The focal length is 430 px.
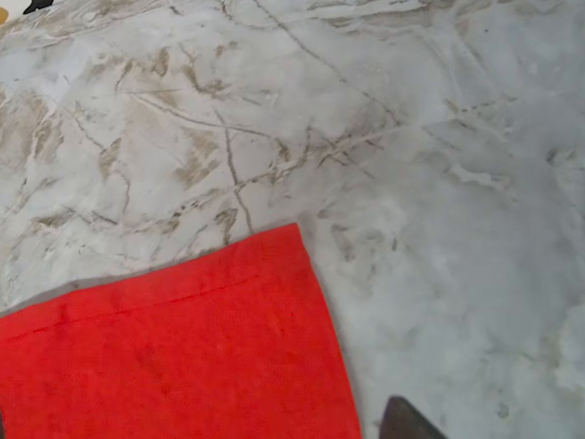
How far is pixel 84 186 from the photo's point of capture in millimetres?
213

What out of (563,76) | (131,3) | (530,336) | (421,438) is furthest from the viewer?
(131,3)

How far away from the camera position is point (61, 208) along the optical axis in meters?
0.211

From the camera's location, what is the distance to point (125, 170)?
0.214 metres

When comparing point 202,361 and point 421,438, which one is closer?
point 421,438

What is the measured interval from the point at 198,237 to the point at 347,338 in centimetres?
7.6

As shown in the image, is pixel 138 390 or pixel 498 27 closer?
pixel 138 390

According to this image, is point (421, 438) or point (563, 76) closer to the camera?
point (421, 438)

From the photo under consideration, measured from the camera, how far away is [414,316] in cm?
18.9

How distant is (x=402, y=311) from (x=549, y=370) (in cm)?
4.9

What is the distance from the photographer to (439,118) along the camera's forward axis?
0.683 feet

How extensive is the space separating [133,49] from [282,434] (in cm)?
19.9

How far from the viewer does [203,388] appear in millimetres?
186

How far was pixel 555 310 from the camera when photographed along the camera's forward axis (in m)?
0.187

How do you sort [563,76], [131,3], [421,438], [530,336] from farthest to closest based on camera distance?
[131,3]
[563,76]
[530,336]
[421,438]

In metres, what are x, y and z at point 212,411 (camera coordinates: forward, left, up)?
(0.183, 0.035, -0.073)

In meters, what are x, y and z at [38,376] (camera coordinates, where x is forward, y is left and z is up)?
(0.190, 0.120, -0.070)

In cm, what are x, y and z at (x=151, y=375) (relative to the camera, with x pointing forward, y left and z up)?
(18.8, 6.3, -6.4)

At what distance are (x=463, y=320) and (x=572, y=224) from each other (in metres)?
0.054

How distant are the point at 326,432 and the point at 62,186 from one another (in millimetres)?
167

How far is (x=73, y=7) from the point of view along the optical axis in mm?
246

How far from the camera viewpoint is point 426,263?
19.4 cm

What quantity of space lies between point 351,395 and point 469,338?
1.91 inches
